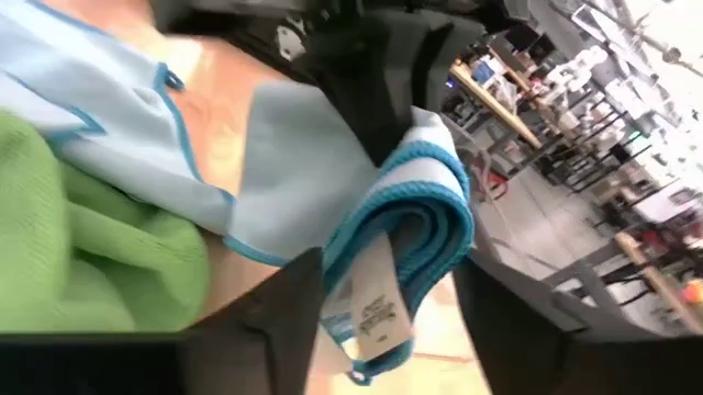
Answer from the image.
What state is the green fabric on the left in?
Crumpled in a heap

Tell me how far into the scene the spot at pixel (522,301) sits, measured from the camera.
Roughly 0.070 metres.

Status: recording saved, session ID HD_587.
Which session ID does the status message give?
The session ID is HD_587.

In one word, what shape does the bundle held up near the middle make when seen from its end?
Spiral

Tell me: the spot at pixel (546,125) or the spot at pixel (622,286), which is nearer the camera?
The spot at pixel (622,286).

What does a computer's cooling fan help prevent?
It helps keep the computer's parts from overheating.

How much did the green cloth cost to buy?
I can't tell its price from a photo.

